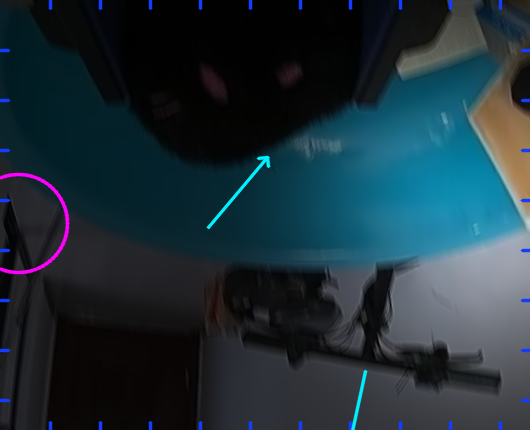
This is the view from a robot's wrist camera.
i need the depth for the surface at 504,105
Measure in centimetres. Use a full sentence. The range from the camera to the surface at 504,105 is 16.7 centimetres.
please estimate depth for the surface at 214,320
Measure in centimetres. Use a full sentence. The surface at 214,320 appears at a camera distance of 294.5 centimetres.
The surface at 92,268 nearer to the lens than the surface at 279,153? No.
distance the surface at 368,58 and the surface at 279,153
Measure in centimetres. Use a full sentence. The distance from the surface at 368,58 to the surface at 279,153 is 27.7 centimetres.
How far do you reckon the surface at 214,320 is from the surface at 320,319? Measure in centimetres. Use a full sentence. The surface at 214,320 and the surface at 320,319 sit about 179.7 centimetres from each other.
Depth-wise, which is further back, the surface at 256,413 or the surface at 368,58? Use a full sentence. Comparing how far the surface at 256,413 and the surface at 368,58 are from the camera, the farther is the surface at 256,413.
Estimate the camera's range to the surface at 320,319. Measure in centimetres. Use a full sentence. The camera sees the surface at 320,319 at a depth of 124.1 centimetres.
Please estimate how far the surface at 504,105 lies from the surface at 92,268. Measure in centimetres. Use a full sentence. The actual distance between the surface at 504,105 and the surface at 92,268 is close to 308.4 centimetres.
